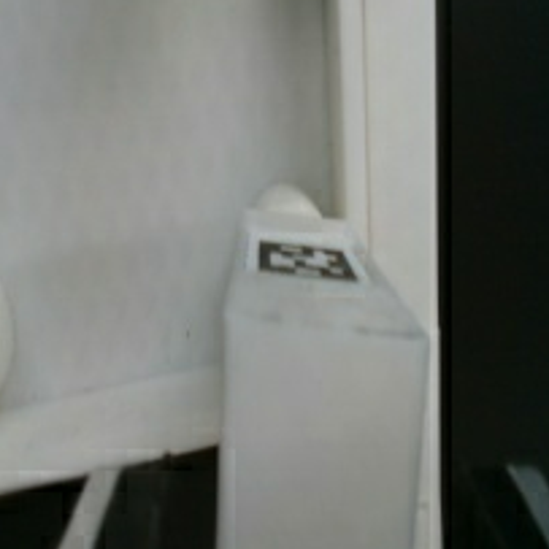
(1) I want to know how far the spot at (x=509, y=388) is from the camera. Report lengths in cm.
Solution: 17.4
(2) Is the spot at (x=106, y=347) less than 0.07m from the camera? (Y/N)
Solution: N
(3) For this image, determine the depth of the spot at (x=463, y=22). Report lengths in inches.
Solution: 6.0
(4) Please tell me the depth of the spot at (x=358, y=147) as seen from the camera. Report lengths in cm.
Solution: 12.9
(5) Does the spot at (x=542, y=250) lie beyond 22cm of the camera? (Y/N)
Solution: N
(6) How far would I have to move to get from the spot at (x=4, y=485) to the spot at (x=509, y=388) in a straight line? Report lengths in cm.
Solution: 18.7
